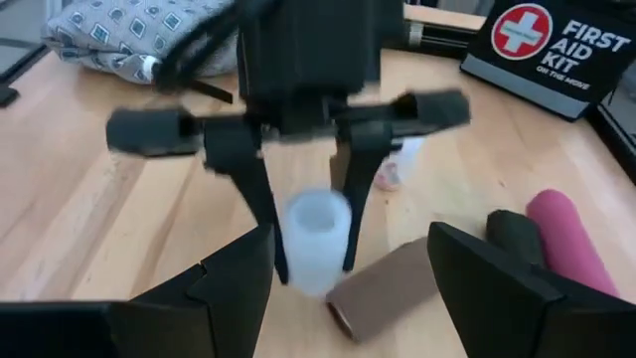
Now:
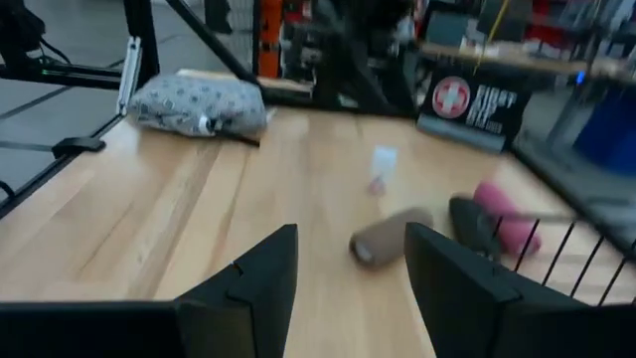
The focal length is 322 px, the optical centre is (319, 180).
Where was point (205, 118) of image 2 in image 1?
[152, 59]
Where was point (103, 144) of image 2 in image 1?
[15, 94]
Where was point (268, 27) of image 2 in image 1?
out of view
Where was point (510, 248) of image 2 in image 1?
hidden
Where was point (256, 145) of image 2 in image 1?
[228, 101]
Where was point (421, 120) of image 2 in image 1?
[470, 61]
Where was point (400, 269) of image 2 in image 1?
[398, 338]
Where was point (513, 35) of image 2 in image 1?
out of view
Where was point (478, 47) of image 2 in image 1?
out of view
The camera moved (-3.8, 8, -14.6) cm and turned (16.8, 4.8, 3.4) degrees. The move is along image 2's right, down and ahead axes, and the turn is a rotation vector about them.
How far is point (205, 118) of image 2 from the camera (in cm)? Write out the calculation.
Same point in image 1: (152, 59)
Lens distortion: small
With the camera's turn undone = (152, 59) rotated by (-16.8, -4.8, -3.4) degrees = (123, 166)
Disparity in x = 123 - 205 = -82 px
Pixels from centre = 123 - 319 = -196 px
Depth = (focal length * move right - pixels from centre * move ahead) / disparity = (322 * (-3.8) - (-196) * (-14.6)) / (-82) = (-1223.6 - 2861.6) / (-82) = -4085.2 / (-82) = 49.8 cm
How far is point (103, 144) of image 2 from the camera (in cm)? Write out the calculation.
Same point in image 1: (15, 94)
Lens distortion: small
With the camera's turn undone = (15, 94) rotated by (-16.8, -4.8, -3.4) degrees = (-33, 207)
Disparity in x = -33 - 103 = -136 px
Pixels from centre = -33 - 319 = -352 px
Depth = (focal length * move right - pixels from centre * move ahead) / disparity = (322 * (-3.8) - (-352) * (-14.6)) / (-136) = (-1223.6 - 5139.2) / (-136) = -6362.8 / (-136) = 46.8 cm
